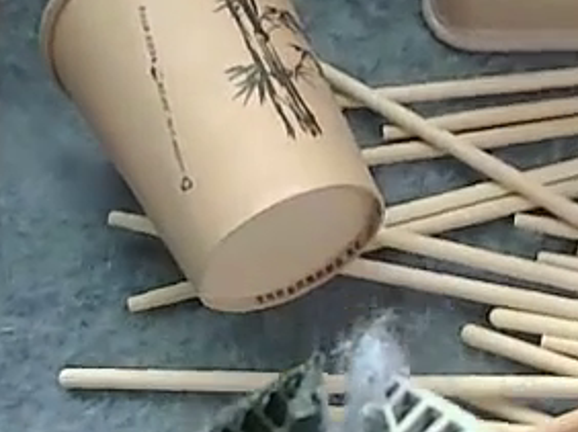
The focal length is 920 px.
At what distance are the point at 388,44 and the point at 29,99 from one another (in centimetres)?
12.1

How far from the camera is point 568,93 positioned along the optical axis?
0.942 feet

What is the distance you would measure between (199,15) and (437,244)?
91mm

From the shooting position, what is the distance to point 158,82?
0.758 ft

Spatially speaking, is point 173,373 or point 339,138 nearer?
point 339,138

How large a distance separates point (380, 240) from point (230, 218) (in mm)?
66

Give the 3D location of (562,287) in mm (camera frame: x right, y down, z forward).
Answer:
(78, 20, 256)

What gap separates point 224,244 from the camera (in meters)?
0.219

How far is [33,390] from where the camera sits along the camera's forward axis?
0.905 ft

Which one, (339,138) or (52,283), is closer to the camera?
(339,138)

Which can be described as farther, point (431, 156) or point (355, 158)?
point (431, 156)

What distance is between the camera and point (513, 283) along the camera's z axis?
26.0 cm

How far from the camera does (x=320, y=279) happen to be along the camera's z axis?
0.843 feet

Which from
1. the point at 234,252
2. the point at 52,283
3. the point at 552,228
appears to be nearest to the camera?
the point at 234,252

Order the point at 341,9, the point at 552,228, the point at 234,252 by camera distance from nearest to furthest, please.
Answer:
the point at 234,252 < the point at 552,228 < the point at 341,9

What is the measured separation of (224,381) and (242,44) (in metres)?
0.094

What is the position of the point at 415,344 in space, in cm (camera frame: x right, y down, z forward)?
(3.6, 3.7, 26.0)

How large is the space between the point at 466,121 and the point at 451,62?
0.089 ft

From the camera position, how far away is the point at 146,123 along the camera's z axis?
0.761 feet

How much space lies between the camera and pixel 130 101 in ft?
0.775

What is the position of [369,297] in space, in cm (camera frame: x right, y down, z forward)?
(2.4, 2.4, 26.9)

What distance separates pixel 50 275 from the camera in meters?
0.291

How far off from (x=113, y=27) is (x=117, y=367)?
97mm
